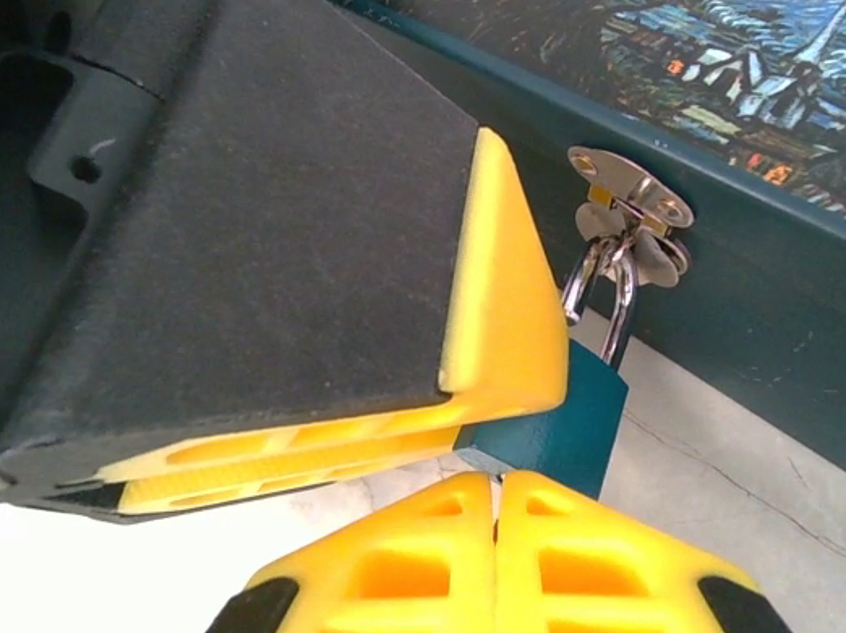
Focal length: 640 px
Operator: Check whether the padlock at (566, 444) lies right of the TCP. True or false?
Robot: True.
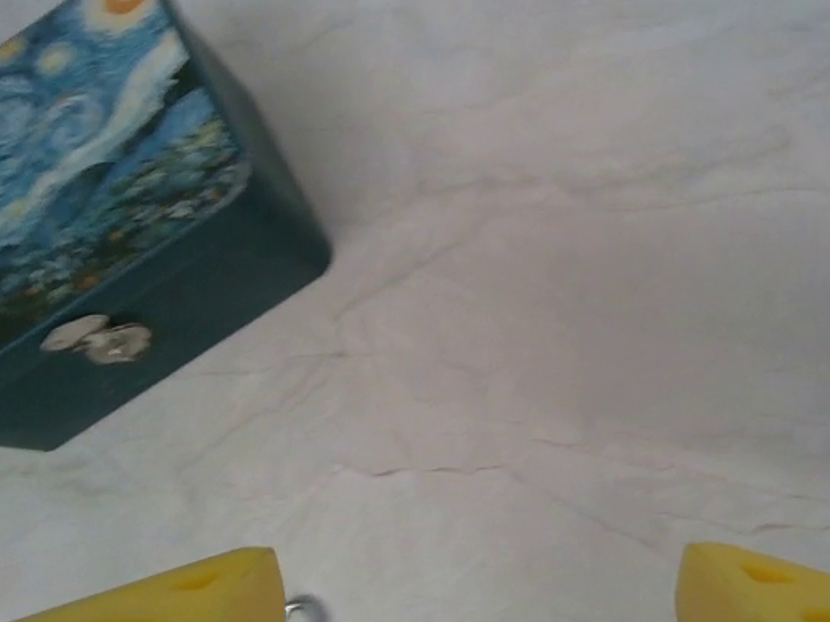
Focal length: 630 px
Operator: Check whether the Starry Night tin at (142, 221) lies right of the TCP. True or false?
Robot: False.
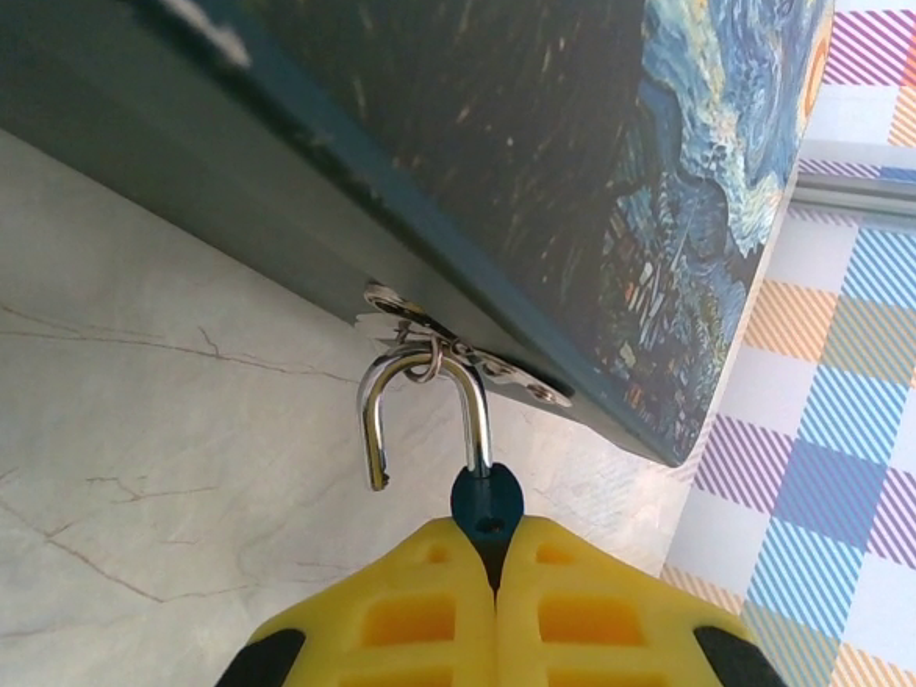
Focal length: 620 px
Operator: Check whether the silver shackle at (408, 357) lies right of the TCP. True or false?
Robot: False.
